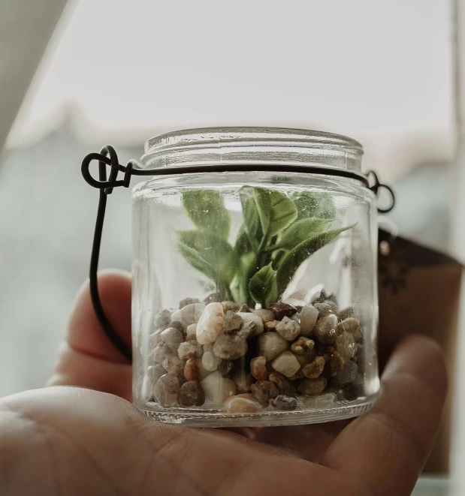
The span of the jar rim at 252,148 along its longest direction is 57 mm.
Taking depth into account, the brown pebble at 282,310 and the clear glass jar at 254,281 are 10 mm apart.
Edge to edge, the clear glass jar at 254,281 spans 62 mm.
